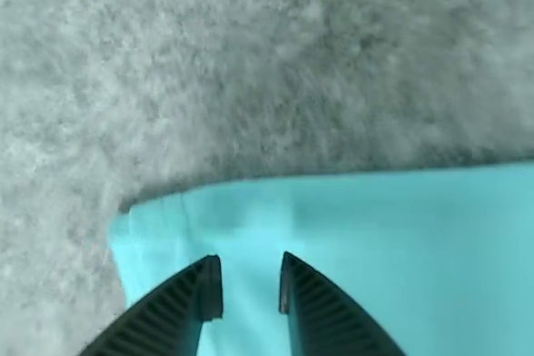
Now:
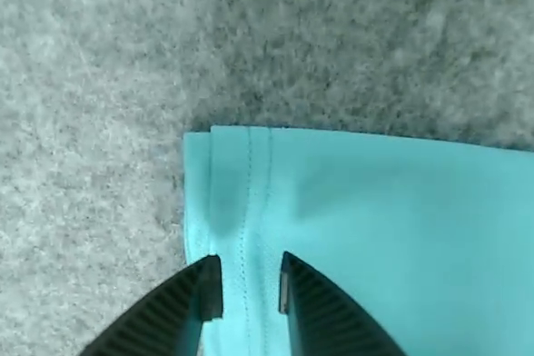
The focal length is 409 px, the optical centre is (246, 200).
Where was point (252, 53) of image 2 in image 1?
[140, 60]
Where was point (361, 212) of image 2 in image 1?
[274, 211]
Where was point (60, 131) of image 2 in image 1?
out of view
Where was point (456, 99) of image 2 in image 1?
[353, 88]
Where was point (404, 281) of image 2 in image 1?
hidden
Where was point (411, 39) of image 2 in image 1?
[295, 32]
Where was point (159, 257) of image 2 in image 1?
[78, 277]
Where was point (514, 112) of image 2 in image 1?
[417, 95]
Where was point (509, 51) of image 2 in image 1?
[398, 33]
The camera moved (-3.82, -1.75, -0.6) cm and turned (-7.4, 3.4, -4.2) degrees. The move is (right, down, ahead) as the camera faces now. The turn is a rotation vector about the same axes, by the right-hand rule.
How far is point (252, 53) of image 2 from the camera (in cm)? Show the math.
In image 1: (140, 60)
Lens distortion: small
Corrected for the turn = (140, 60) rotated by (7.4, -3.4, 4.2) degrees = (120, -14)
Disparity in x = 120 − 252 = -132 px
Pixels from centre = 120 − 246 = -126 px
Depth = (focal length × move right − pixels from centre × move ahead) ÷ disparity = (409 × (-3.82) − (-126) × (-0.6)) ÷ (-132) = (-1562.38 − 75.6) ÷ (-132) = -1637.98 ÷ (-132) = 12.4 cm
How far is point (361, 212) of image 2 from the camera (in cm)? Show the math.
In image 1: (274, 211)
Lens distortion: small
Corrected for the turn = (274, 211) rotated by (7.4, -3.4, 4.2) degrees = (251, 159)
Disparity in x = 251 − 361 = -110 px
Pixels from centre = 251 − 246 = 5 px
Depth = (focal length × move right − pixels from centre × move ahead) ÷ disparity = (409 × (-3.82) − 5 × (-0.6)) ÷ (-110) = (-1562.38 − (-3)) ÷ (-110) = -1559.38 ÷ (-110) = 14.2 cm
